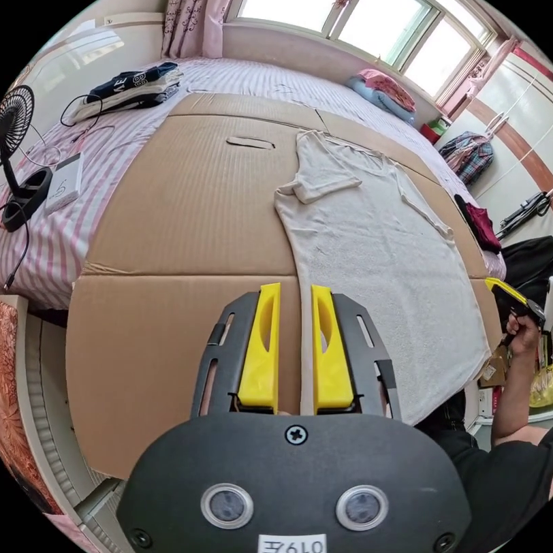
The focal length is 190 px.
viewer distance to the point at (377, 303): 39.6cm
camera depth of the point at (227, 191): 44.5cm
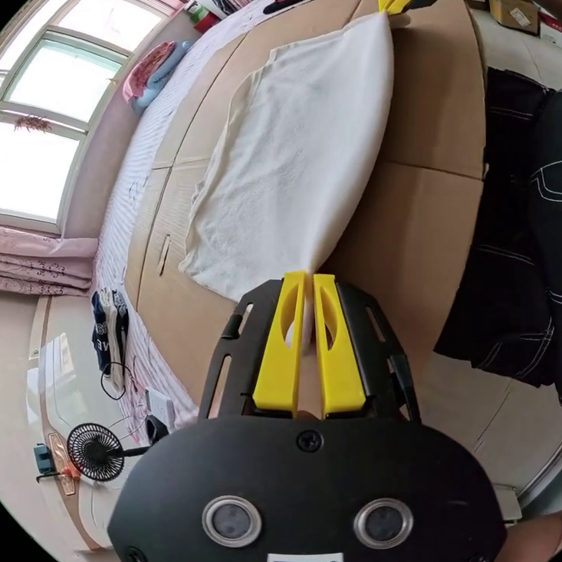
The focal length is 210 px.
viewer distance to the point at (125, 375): 114.3cm
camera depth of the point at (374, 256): 29.9cm
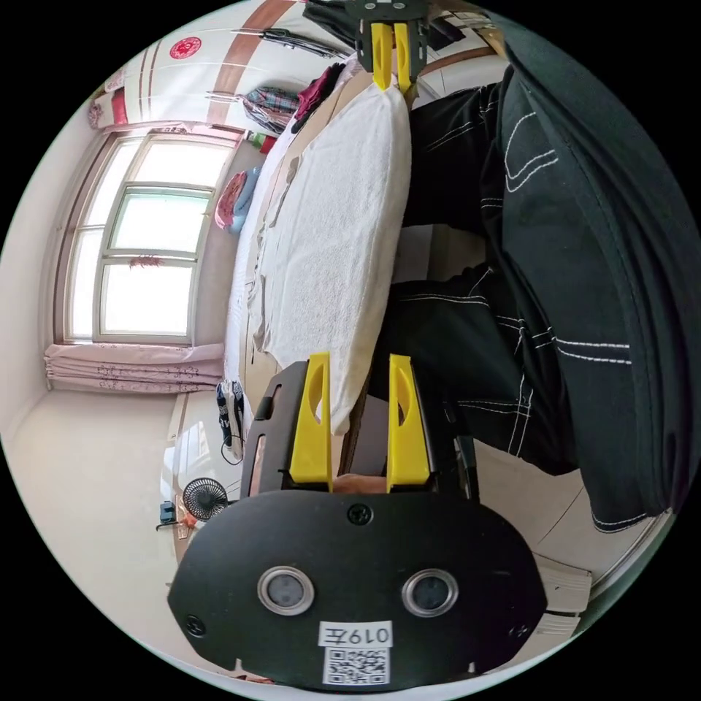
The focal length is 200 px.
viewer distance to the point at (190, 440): 191.5cm
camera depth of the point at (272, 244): 77.4cm
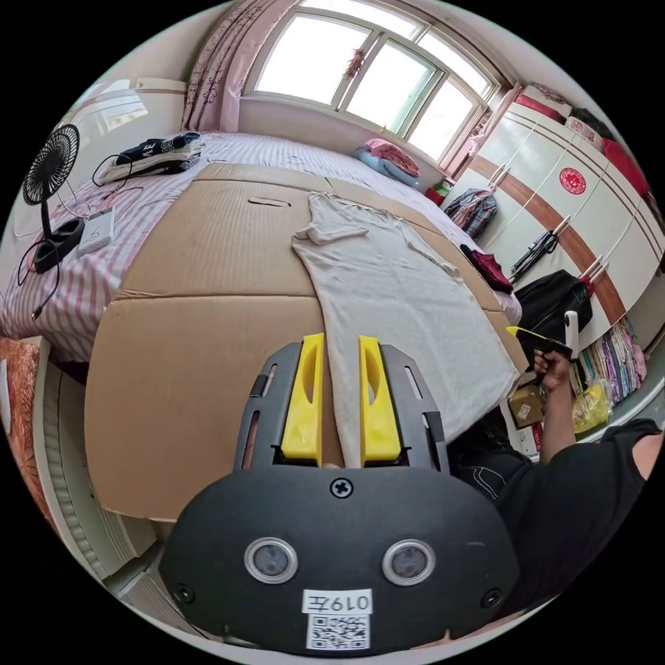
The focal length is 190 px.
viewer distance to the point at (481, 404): 45.7cm
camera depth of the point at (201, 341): 28.3cm
